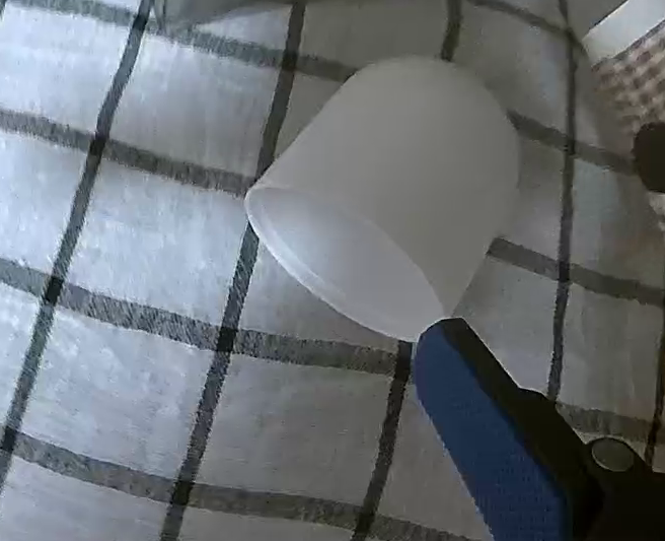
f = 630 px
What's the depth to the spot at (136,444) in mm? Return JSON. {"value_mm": 187}
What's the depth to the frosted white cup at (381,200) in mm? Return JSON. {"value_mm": 151}
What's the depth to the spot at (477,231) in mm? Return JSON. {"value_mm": 171}
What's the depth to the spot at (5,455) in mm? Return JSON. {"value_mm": 178}
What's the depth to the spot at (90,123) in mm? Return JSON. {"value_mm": 205}
